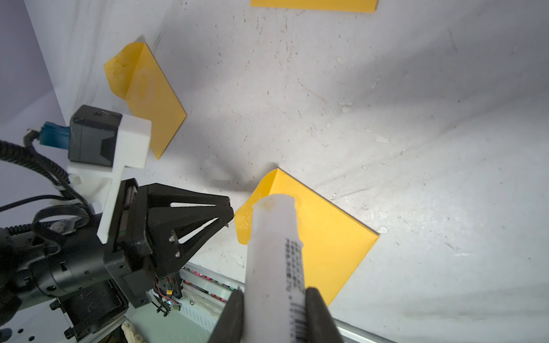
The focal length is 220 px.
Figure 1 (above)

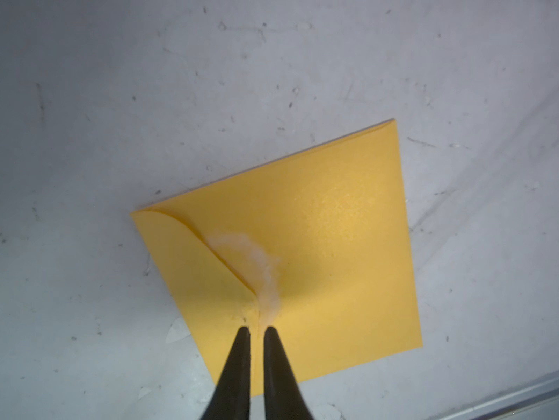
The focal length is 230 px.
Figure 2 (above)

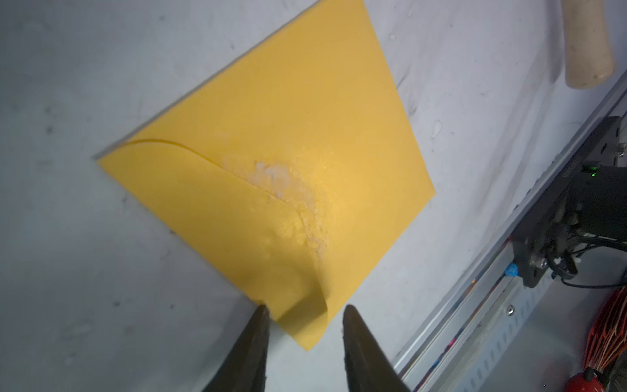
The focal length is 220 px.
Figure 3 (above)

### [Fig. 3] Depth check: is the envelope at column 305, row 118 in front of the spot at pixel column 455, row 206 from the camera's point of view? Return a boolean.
true

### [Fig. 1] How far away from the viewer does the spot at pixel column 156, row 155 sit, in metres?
around 0.352m

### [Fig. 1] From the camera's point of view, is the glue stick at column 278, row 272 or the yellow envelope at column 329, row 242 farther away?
the yellow envelope

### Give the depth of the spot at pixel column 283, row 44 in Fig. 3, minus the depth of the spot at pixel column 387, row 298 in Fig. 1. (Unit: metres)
-0.124m

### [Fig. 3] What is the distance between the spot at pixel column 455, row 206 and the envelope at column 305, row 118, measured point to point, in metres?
around 0.121m

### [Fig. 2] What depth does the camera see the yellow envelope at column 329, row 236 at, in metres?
around 0.105m

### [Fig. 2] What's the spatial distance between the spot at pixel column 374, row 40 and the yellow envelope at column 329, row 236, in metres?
around 0.070m

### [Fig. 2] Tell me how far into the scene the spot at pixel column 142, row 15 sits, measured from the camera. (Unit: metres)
around 0.073m

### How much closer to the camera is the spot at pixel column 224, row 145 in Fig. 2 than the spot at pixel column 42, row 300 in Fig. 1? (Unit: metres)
0.086m

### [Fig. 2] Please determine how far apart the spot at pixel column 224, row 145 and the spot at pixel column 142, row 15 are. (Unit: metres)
around 0.046m

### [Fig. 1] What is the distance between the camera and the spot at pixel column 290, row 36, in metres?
around 0.193m

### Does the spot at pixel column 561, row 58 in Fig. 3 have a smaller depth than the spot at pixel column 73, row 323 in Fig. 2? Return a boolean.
false

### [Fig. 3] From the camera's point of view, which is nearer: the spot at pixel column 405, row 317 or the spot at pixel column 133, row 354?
the spot at pixel column 133, row 354

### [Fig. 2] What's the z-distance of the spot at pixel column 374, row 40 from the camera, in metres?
around 0.084m

